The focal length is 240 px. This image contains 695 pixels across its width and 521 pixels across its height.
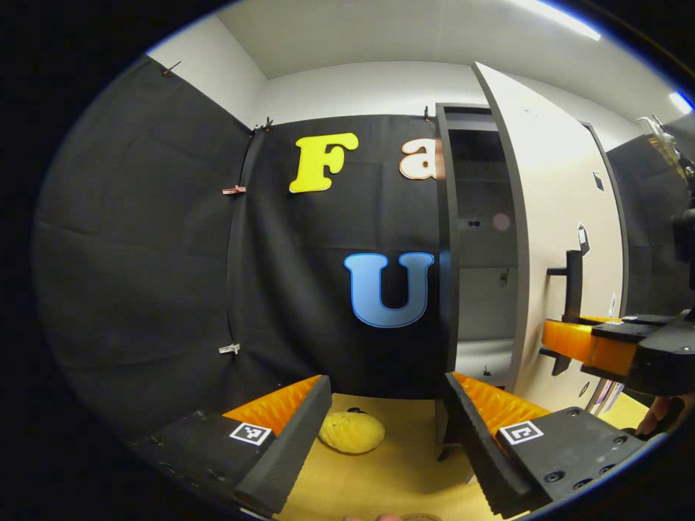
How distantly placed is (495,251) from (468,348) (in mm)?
313

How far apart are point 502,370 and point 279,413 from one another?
47.8cm

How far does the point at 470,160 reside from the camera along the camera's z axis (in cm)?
58.7

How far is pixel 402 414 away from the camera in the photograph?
0.660 meters

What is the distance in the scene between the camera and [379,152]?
88.5 centimetres

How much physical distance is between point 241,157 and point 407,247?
0.871m

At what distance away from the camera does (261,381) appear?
91.0cm

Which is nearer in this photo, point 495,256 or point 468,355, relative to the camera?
point 468,355

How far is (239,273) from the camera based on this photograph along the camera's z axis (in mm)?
908

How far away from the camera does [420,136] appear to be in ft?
2.859

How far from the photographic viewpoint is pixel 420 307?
2.574 feet

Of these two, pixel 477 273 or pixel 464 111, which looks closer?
pixel 464 111

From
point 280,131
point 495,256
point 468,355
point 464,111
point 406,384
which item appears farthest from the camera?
point 280,131

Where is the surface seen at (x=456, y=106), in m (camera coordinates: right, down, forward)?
(0.213, -0.375, 0.369)

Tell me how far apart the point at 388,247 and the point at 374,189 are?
259 mm

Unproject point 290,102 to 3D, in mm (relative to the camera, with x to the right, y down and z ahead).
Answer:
(-358, -977, 1024)

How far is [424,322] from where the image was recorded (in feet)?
2.561
